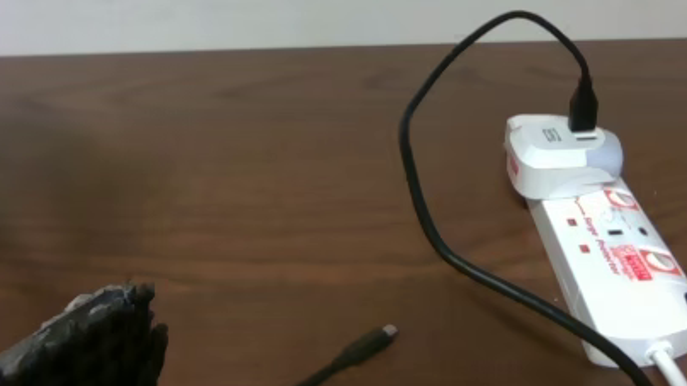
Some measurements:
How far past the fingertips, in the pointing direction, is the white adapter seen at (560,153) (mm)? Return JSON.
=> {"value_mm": 235}
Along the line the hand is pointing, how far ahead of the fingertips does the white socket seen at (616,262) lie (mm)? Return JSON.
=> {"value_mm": 166}
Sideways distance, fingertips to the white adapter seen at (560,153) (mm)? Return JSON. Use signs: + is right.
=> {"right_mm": 94}
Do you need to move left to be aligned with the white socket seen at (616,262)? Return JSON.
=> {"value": false}
